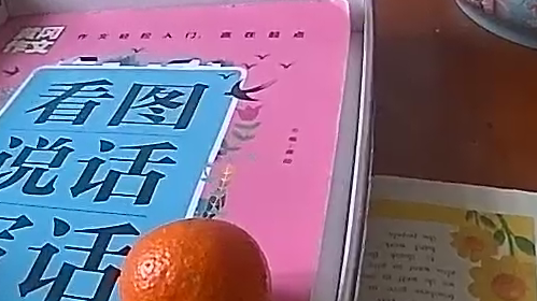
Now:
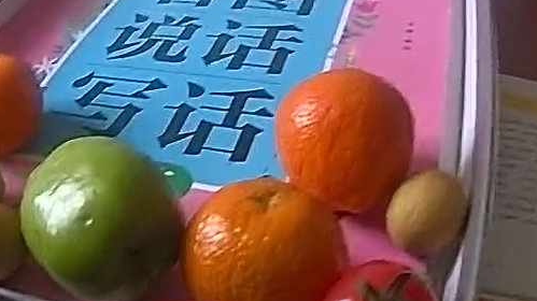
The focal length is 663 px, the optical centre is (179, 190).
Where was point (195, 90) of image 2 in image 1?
[60, 228]
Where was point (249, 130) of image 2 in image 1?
[110, 273]
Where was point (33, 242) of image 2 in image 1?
out of view
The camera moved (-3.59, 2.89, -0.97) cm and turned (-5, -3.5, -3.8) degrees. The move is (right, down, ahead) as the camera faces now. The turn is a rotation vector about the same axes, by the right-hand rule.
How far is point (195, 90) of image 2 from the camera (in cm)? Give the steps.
Match in image 1: (60, 228)
Lens distortion: small
With the camera's turn undone = (60, 228) rotated by (5, 3.5, 3.8) degrees = (101, 163)
Disparity in x = 101 - 195 = -94 px
Pixels from centre = 101 - 179 = -78 px
Depth = (focal length × move right - pixels from centre × move ahead) / disparity = (663 × (-3.59) - (-78) × (-0.97)) / (-94) = (-2380.17 - 75.66) / (-94) = -2455.83 / (-94) = 26.1 cm
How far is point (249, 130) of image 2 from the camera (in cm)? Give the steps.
Match in image 1: (110, 273)
Lens distortion: small
With the camera's turn undone = (110, 273) rotated by (5, 3.5, 3.8) degrees = (148, 211)
Disparity in x = 148 - 249 = -101 px
Pixels from centre = 148 - 179 = -31 px
Depth = (focal length × move right - pixels from centre × move ahead) / disparity = (663 × (-3.59) - (-31) × (-0.97)) / (-101) = (-2380.17 - 30.07) / (-101) = -2410.24 / (-101) = 23.9 cm
